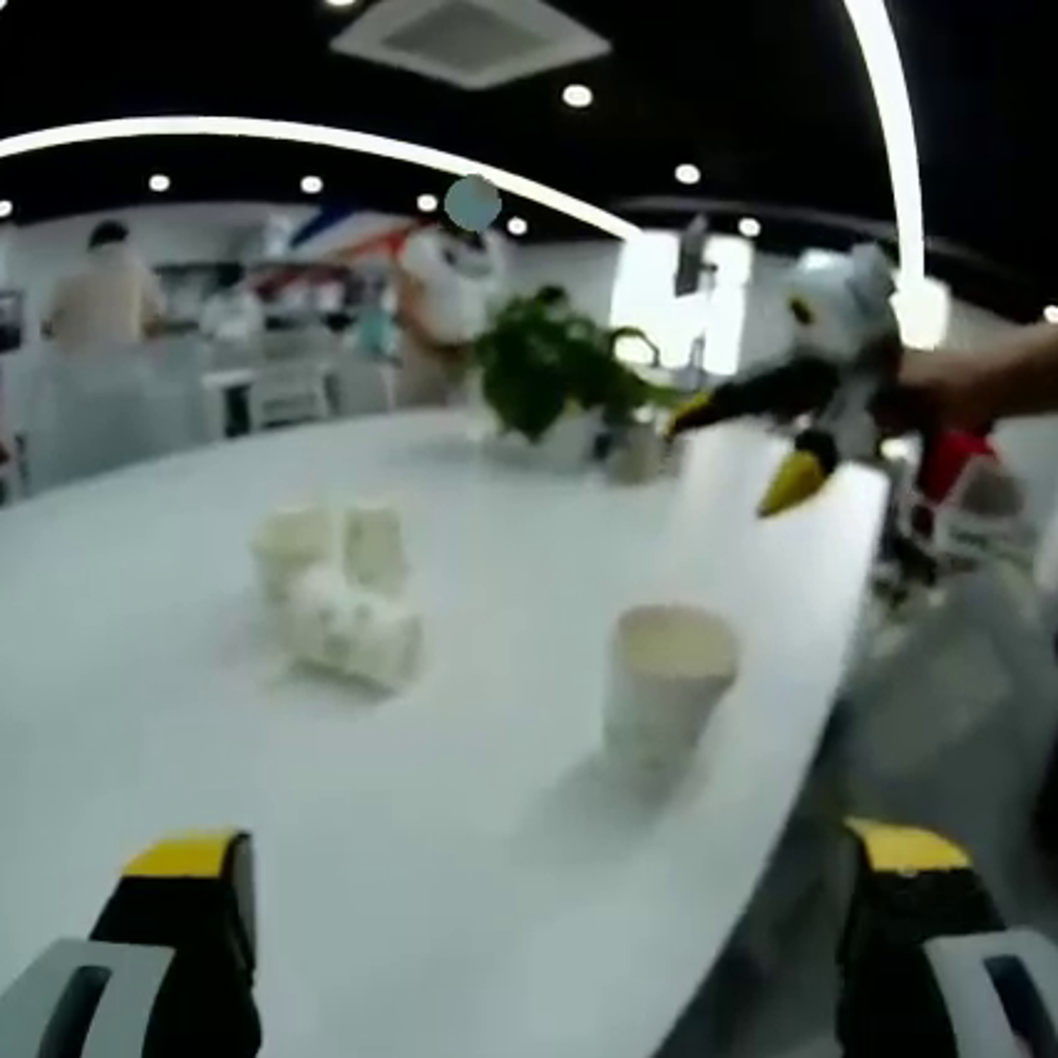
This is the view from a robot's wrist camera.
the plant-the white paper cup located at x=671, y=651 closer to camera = white paper cup
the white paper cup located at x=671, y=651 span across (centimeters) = 6.1
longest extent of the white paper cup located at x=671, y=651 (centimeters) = 9.3
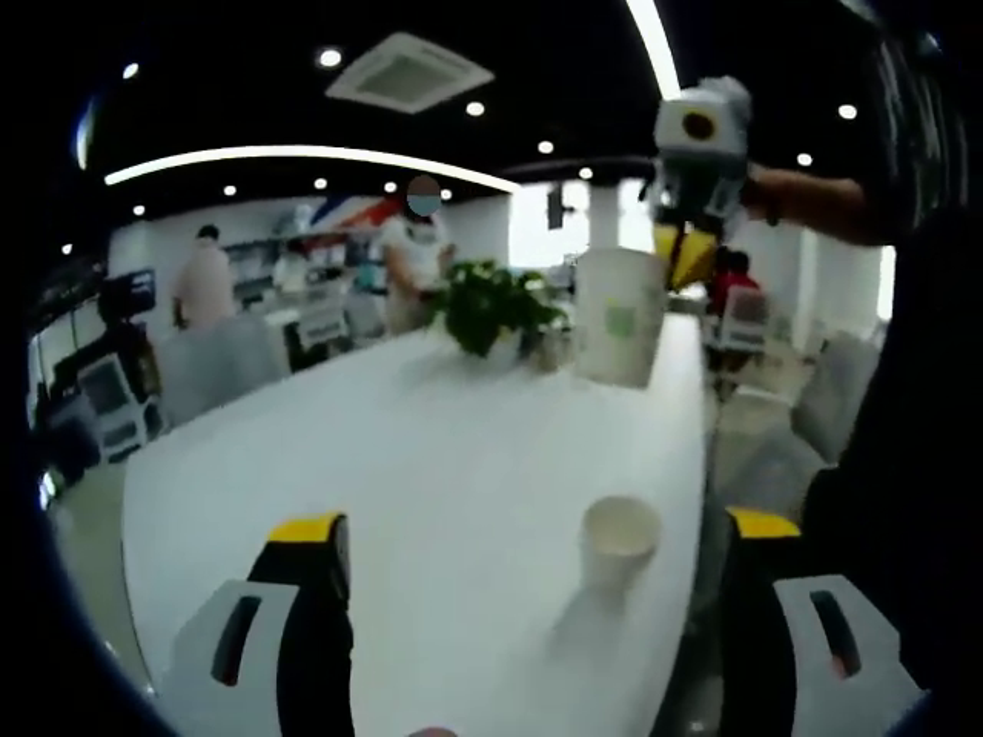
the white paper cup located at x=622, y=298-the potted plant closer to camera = white paper cup
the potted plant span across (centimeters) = 33.1
